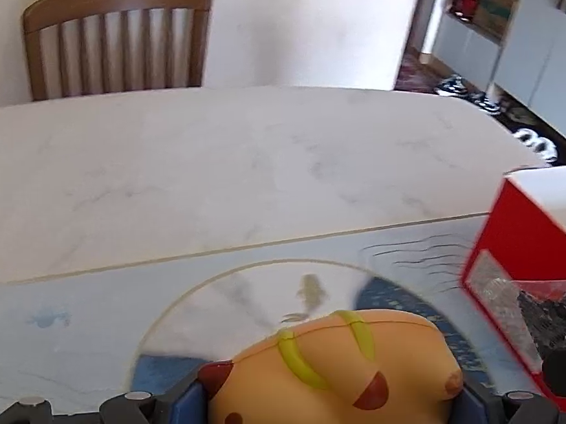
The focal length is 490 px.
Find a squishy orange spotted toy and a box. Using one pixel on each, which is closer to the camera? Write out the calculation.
Squishy orange spotted toy: pixel (346, 388), depth ≈ 12.2 cm
Box: pixel (540, 222), depth ≈ 31.2 cm
Comparison: 12.2 < 31.2
Closer: squishy orange spotted toy
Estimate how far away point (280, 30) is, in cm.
119.9
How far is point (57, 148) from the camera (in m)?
0.442
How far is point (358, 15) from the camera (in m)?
1.247
